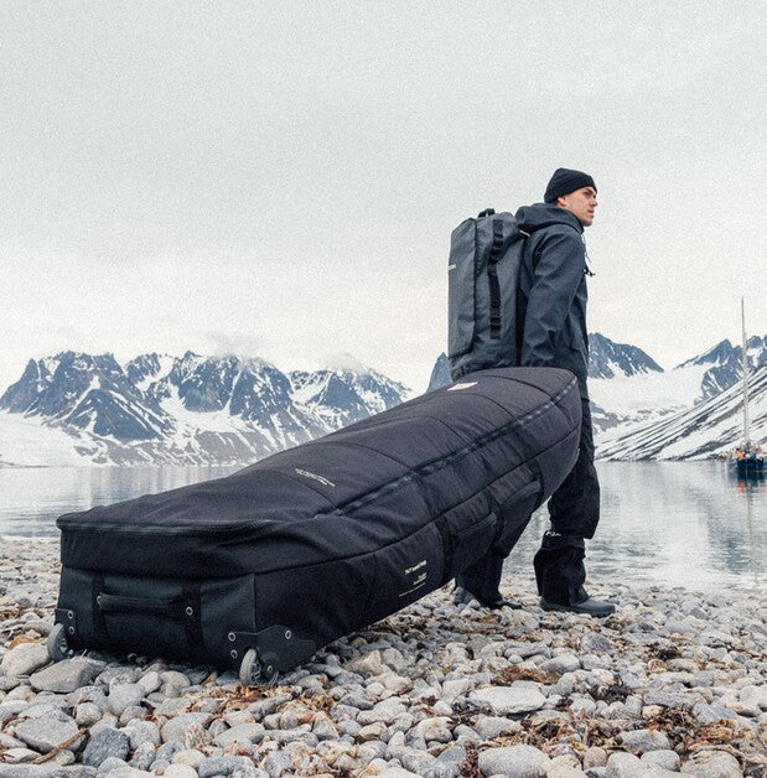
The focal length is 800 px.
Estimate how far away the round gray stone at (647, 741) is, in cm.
301.6
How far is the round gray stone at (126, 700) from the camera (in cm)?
356.8
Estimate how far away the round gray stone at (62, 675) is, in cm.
385.7
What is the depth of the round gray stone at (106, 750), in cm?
302.7
